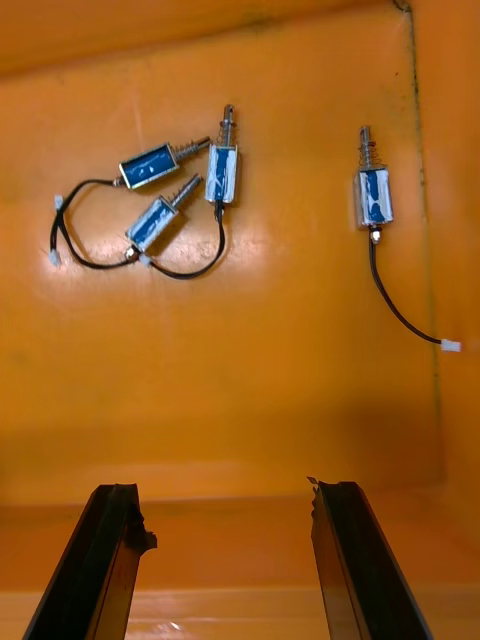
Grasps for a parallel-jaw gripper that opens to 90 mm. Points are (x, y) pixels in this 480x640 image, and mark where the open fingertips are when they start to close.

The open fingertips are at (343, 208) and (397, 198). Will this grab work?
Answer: Yes

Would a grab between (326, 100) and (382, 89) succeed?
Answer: No

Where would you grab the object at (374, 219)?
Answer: [[333, 190], [406, 182]]

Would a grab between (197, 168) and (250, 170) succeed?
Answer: Yes

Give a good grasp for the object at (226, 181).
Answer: [[191, 177], [255, 178]]

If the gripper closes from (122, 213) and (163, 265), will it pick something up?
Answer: Yes

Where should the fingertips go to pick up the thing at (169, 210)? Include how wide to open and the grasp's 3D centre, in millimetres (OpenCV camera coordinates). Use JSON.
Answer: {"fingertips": [[134, 207], [179, 241]], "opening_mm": 32, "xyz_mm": [-42, -49, 223]}

